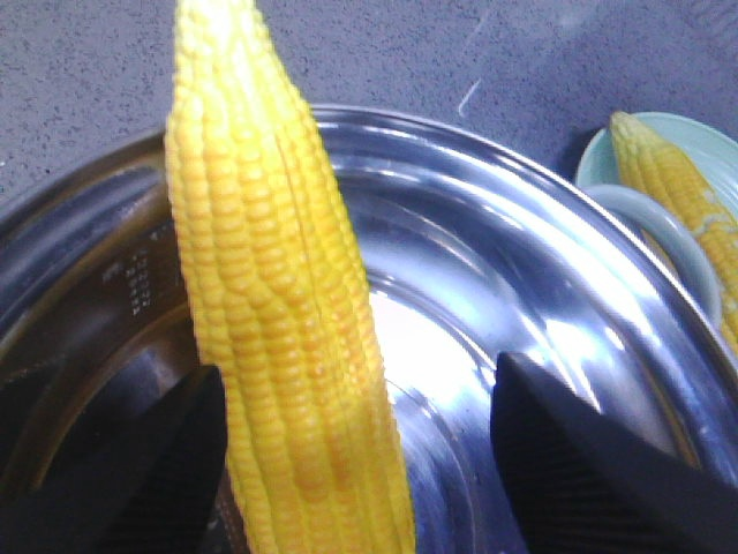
**How far must the end effector move forward until its tips are level with the light green plate in m?**
0.297 meters

**whats the distance gripper tips -> the corn at pixel (272, 268)
Answer in m.**
0.033 meters

**I need to line up with the light green plate. How far sideways in m?**
0.254 meters right

